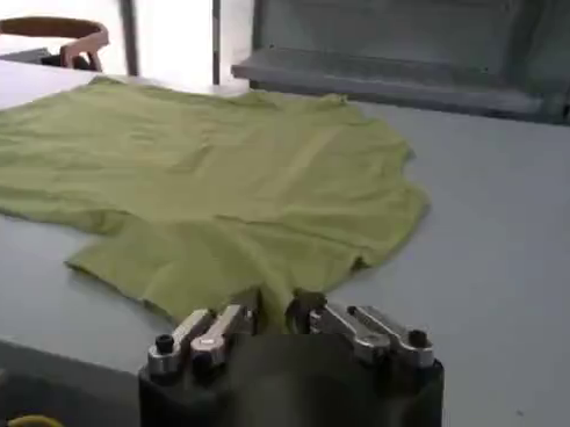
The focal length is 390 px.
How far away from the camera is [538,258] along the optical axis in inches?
11.02

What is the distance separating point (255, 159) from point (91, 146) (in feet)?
0.575

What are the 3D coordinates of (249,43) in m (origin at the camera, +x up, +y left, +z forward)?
(0.636, 0.136, 1.445)

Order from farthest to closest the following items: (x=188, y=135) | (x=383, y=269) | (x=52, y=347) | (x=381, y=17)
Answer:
1. (x=381, y=17)
2. (x=188, y=135)
3. (x=383, y=269)
4. (x=52, y=347)

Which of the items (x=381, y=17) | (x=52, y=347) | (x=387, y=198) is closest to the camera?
(x=52, y=347)

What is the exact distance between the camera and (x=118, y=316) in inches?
8.33

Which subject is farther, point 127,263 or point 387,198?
point 387,198

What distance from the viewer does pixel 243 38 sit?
1.506 m

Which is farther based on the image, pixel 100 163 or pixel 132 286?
pixel 100 163

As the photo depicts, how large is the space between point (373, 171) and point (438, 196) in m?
0.065

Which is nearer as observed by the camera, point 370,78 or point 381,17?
point 370,78

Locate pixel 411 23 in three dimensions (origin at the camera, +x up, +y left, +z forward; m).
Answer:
(0.676, -0.450, 1.397)

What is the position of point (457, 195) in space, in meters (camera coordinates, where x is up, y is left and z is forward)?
(0.016, -0.155, 0.352)

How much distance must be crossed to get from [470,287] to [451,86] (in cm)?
99.5

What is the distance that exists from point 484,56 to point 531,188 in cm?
123.9

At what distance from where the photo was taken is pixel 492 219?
0.320 metres

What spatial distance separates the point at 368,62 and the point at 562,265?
1.170 m

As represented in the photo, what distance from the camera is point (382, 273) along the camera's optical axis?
0.847 ft

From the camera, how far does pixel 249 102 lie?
0.552m

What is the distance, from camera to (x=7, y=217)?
0.283m

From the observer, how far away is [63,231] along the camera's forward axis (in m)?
0.272

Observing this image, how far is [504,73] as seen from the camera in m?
1.198

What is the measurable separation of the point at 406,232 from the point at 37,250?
0.264m
